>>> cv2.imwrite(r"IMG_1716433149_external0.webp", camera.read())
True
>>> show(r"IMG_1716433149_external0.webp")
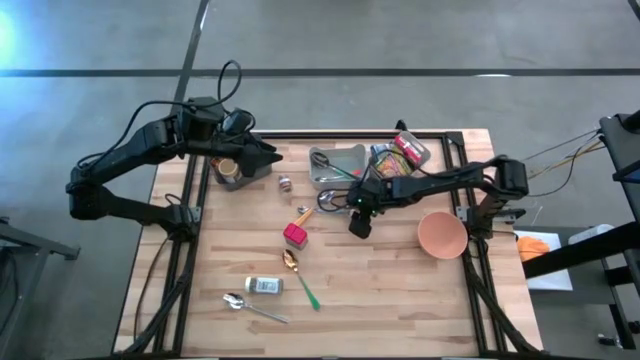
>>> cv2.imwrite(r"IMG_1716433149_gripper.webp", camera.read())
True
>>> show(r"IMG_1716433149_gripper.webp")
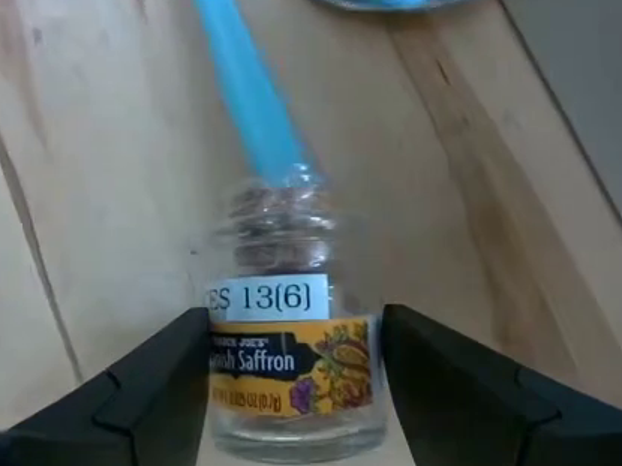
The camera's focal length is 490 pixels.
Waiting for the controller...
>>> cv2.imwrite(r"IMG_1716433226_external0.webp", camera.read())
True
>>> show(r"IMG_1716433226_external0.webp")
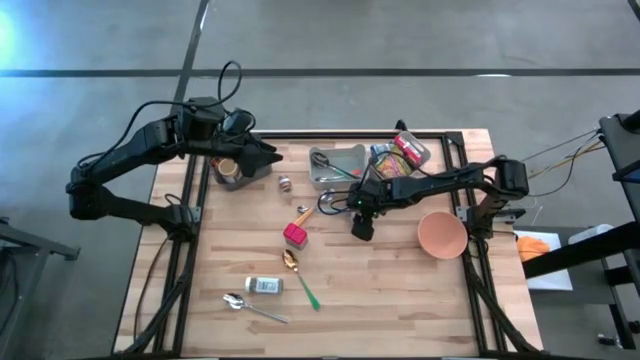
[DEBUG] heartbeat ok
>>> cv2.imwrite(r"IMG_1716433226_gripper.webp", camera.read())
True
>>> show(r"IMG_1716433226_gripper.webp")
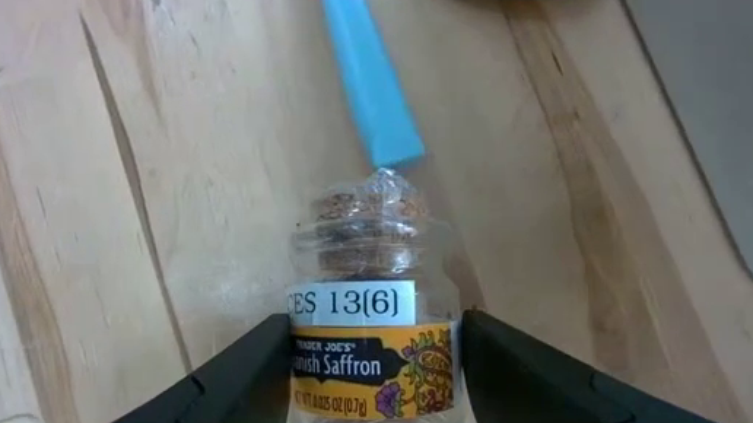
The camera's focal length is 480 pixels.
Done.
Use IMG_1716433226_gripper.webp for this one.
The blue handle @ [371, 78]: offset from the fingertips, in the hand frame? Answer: It needs 0.3 centimetres left, 5.6 centimetres up and 3.4 centimetres forward.
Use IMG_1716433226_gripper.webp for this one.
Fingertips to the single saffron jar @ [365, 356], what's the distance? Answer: The fingertips are 1.7 centimetres from the single saffron jar @ [365, 356].
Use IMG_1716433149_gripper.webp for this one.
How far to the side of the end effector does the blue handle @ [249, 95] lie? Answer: Best guess: 1.4 centimetres left.
